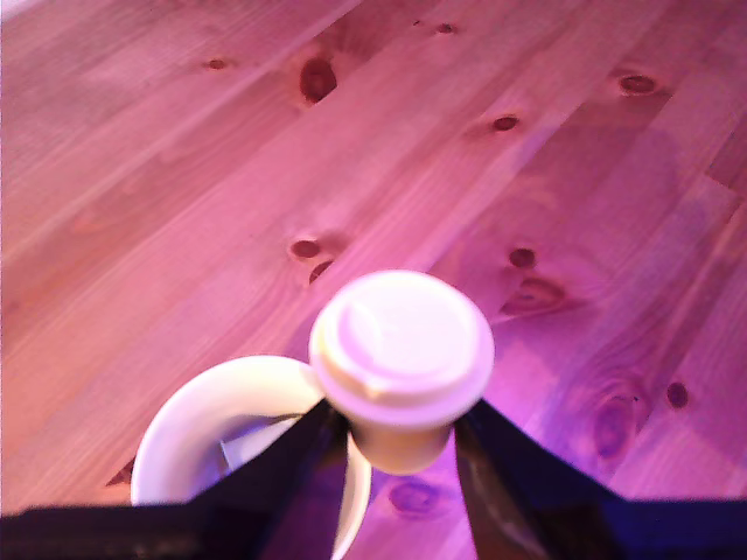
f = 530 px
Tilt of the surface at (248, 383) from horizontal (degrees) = 80
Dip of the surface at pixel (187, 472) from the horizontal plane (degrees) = 82
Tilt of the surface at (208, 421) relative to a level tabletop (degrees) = 82
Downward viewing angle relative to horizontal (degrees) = 61
